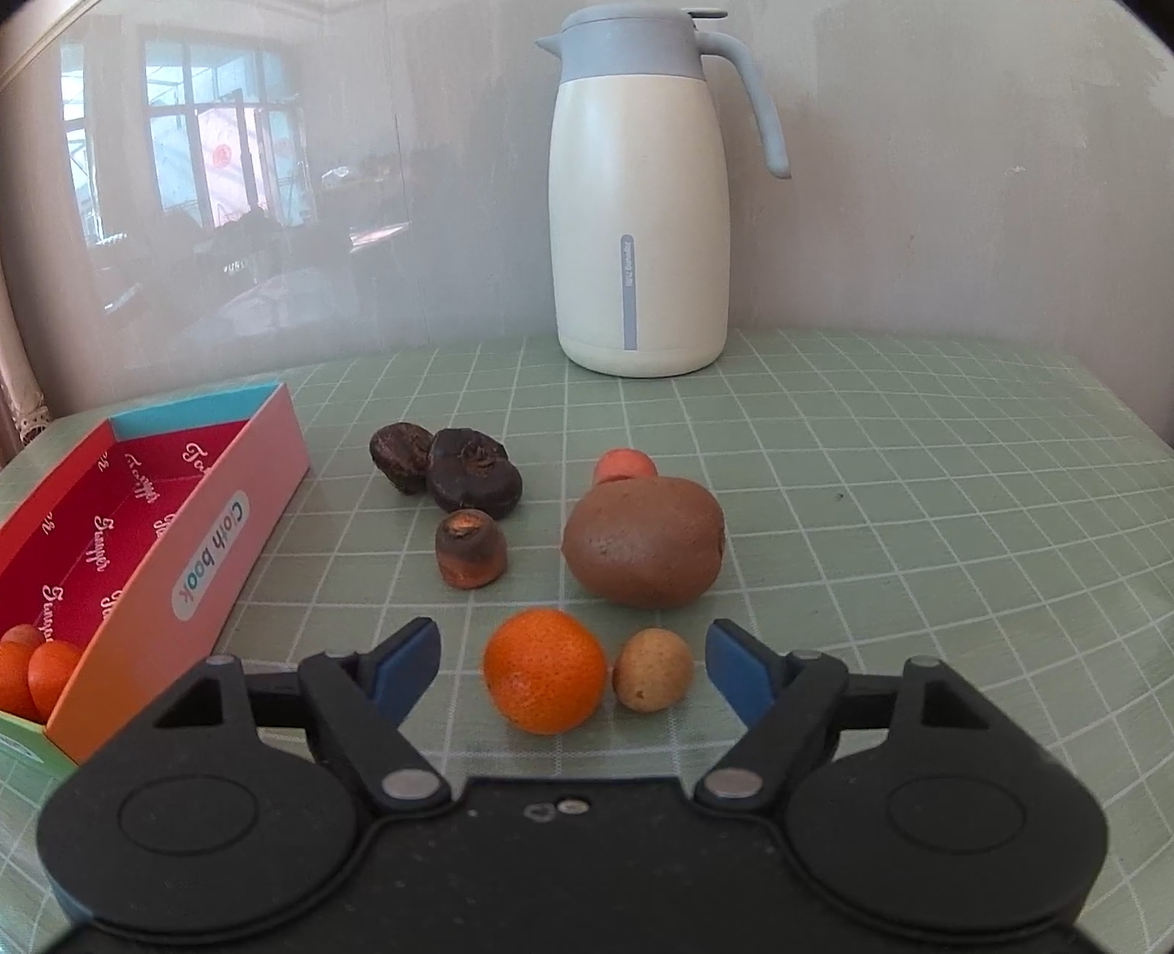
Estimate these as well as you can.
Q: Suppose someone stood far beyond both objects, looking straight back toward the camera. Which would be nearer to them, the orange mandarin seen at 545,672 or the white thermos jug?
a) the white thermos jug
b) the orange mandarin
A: a
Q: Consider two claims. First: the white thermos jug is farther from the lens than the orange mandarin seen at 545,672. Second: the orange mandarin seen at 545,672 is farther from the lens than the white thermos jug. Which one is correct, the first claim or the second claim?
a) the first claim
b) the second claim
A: a
